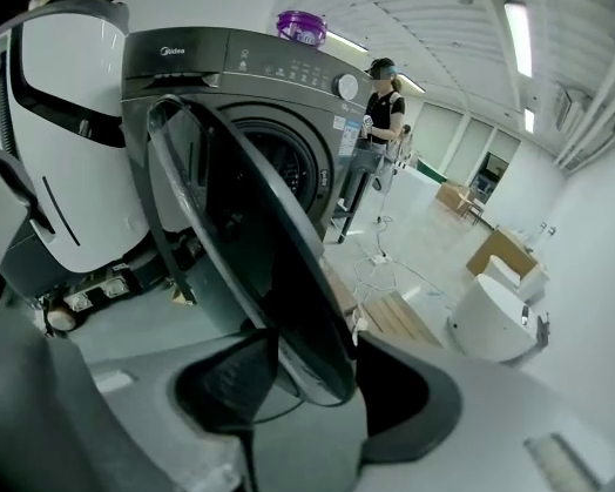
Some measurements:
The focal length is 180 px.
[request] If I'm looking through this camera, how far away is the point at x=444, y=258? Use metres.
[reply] 1.815 m.
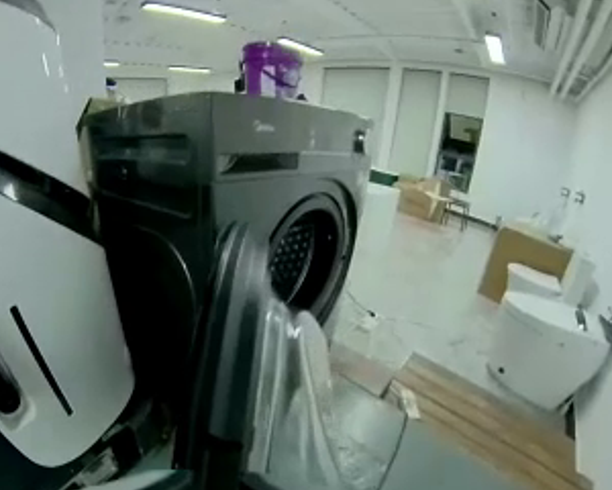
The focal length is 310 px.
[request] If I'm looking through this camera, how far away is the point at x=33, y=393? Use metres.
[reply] 0.306 m.
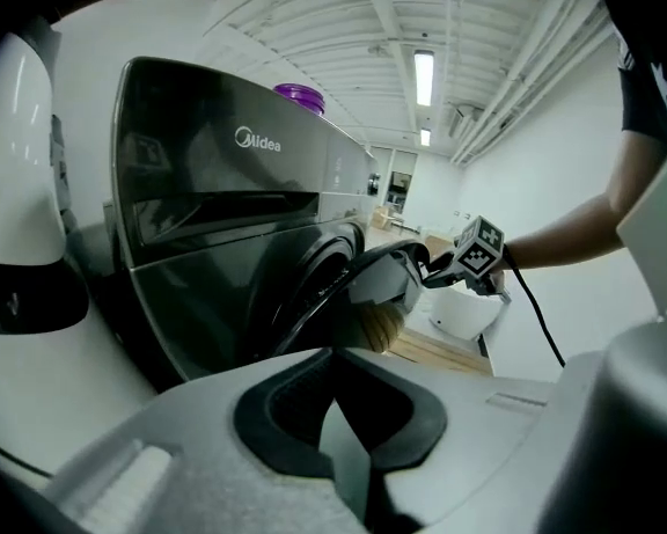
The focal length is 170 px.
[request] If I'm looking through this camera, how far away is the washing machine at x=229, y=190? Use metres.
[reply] 0.115 m.
